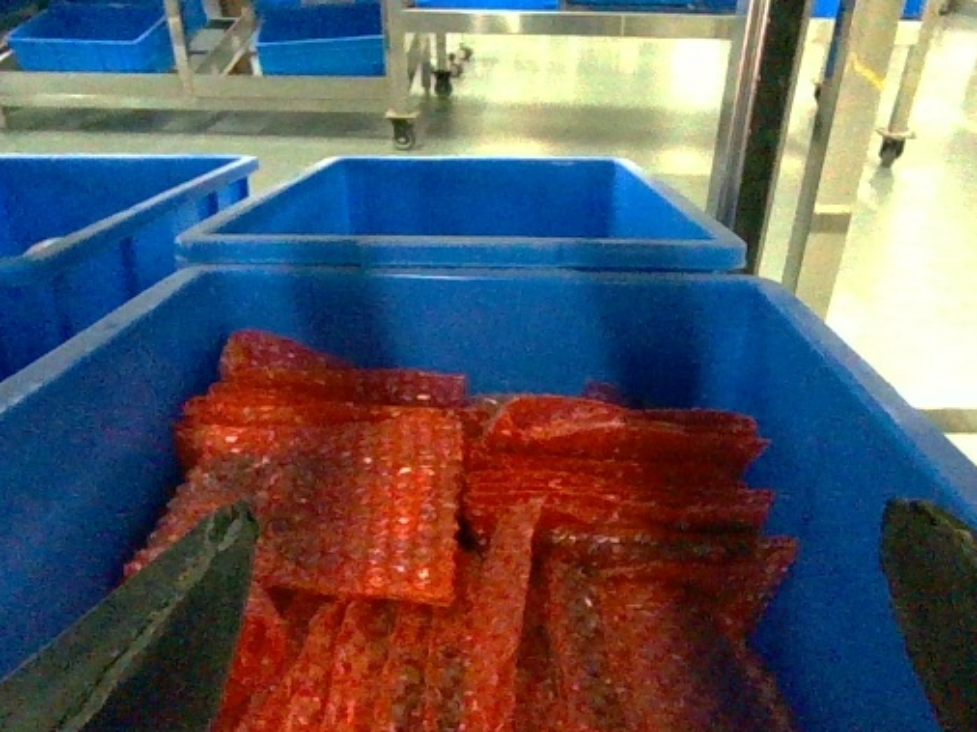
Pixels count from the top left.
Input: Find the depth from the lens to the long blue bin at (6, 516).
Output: 275 mm
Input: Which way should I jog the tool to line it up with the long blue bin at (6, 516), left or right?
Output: Left
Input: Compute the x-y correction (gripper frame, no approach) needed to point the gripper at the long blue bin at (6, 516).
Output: 186 mm left and 116 mm down
